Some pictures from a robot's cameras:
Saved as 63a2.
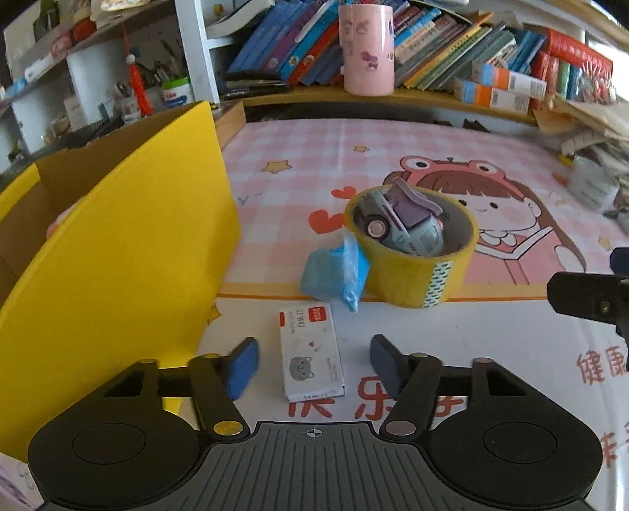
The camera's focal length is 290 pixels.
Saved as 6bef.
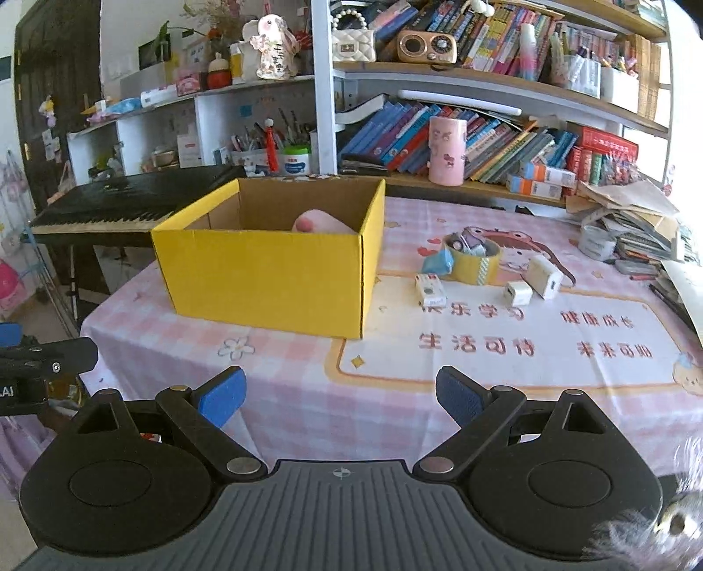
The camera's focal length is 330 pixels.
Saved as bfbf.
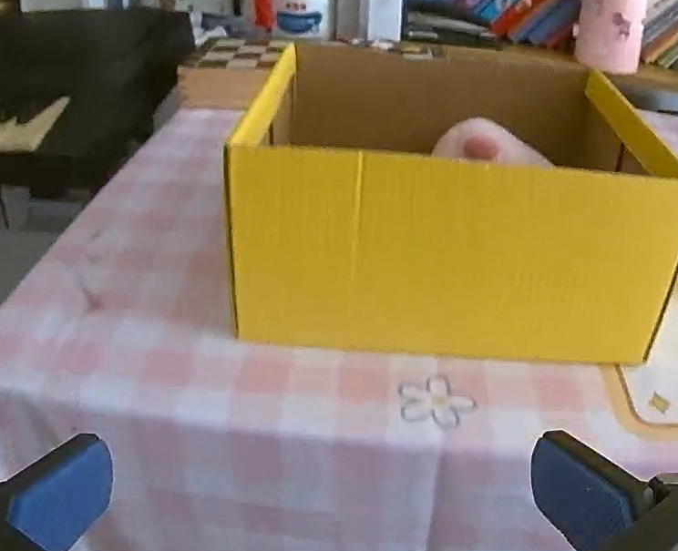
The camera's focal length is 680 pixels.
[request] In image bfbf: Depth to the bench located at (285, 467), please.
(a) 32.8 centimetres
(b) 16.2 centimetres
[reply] (a) 32.8 centimetres
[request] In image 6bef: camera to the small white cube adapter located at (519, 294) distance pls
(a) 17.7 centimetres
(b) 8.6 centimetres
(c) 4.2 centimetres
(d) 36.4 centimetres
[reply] (d) 36.4 centimetres
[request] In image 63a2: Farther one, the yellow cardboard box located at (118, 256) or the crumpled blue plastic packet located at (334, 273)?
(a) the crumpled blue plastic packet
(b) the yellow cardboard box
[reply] (a) the crumpled blue plastic packet
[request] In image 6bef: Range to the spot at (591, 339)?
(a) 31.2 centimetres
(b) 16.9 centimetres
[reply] (a) 31.2 centimetres
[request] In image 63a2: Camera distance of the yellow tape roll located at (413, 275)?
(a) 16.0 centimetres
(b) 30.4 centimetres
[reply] (a) 16.0 centimetres
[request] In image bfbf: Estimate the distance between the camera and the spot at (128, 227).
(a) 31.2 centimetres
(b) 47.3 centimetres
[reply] (b) 47.3 centimetres
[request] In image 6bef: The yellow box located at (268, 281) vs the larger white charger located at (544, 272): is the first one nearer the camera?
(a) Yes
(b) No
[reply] (a) Yes
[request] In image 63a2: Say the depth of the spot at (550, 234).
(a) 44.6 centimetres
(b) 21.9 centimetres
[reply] (b) 21.9 centimetres
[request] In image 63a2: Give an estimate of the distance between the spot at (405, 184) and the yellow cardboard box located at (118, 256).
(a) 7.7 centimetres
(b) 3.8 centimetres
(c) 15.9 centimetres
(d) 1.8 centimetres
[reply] (c) 15.9 centimetres
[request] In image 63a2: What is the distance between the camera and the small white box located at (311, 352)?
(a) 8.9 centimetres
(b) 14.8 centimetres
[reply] (b) 14.8 centimetres
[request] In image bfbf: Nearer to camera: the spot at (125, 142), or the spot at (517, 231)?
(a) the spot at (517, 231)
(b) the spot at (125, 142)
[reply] (a) the spot at (517, 231)
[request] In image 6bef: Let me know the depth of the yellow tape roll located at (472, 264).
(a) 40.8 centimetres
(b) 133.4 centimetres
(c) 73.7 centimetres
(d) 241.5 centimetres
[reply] (a) 40.8 centimetres
